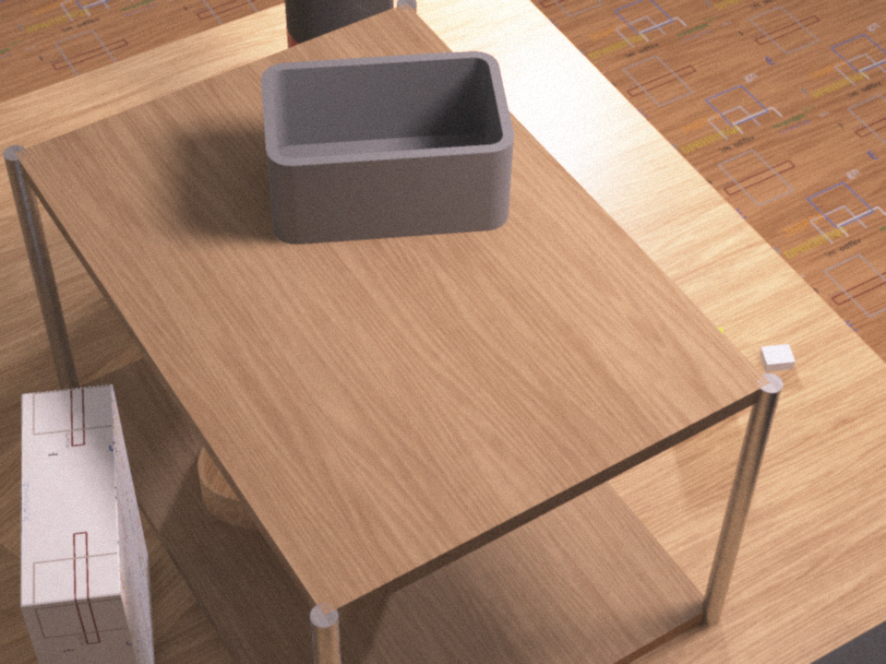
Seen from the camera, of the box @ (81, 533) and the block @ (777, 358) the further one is the block.
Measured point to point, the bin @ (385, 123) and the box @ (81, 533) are 0.33 metres apart.
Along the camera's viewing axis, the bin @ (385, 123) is 1.13 metres out.
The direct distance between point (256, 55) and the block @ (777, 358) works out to 0.58 metres.
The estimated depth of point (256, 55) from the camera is 1.60 metres.
